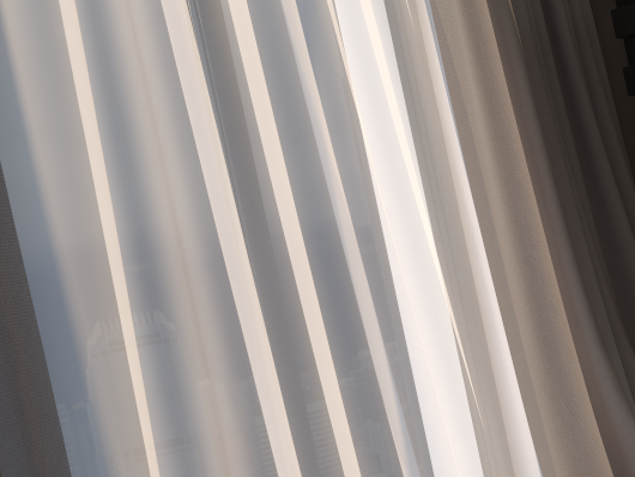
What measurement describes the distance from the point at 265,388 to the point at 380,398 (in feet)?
1.25

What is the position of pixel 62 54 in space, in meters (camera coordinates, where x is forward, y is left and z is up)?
(1.83, 0.42, 0.31)

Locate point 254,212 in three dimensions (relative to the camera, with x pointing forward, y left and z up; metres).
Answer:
(2.17, 0.12, 0.05)

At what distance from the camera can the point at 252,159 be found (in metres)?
2.16

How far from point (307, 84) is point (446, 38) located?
2.23 ft

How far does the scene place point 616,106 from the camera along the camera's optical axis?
3615 mm

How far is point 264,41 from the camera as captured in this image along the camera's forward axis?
2324mm

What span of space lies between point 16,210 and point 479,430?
1371mm

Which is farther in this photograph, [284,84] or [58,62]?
[284,84]

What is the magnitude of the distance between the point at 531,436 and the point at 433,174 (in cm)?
80

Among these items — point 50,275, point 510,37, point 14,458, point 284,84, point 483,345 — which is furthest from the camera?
point 510,37

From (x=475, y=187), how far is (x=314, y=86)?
70cm

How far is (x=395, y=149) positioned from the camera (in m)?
2.59

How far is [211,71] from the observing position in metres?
2.17

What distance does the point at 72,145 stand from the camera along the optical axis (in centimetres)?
182

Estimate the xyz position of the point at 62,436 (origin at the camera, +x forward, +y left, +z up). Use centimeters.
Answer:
(164, 37, -30)

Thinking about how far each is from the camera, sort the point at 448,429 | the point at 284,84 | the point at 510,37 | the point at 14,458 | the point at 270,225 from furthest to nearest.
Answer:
1. the point at 510,37
2. the point at 448,429
3. the point at 284,84
4. the point at 270,225
5. the point at 14,458

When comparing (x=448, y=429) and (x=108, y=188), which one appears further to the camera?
(x=448, y=429)

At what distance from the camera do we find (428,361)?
8.46 ft

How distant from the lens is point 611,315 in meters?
3.12

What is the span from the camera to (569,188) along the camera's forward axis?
3.11 m

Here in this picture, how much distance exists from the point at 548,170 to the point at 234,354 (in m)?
1.30
